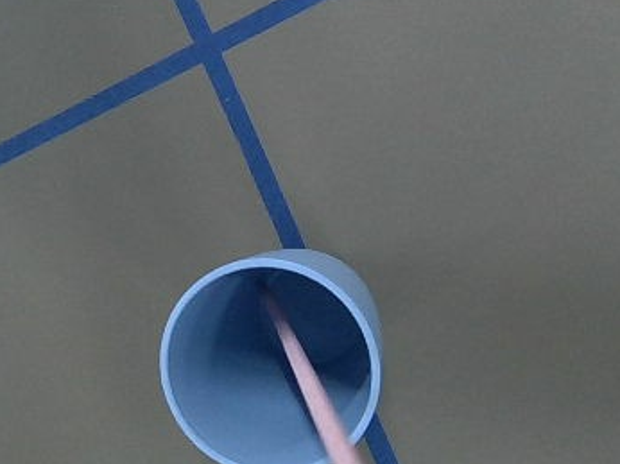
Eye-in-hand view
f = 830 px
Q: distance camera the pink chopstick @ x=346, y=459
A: around 9.7 inches
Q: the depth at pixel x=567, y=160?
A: around 14.6 inches
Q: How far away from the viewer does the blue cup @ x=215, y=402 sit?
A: around 12.9 inches
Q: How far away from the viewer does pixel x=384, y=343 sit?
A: around 15.4 inches
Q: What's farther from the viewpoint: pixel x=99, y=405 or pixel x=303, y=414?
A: pixel x=99, y=405
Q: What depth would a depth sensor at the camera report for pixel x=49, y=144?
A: around 16.0 inches
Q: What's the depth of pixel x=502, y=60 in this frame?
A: around 14.6 inches
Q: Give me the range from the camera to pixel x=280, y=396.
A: around 14.2 inches
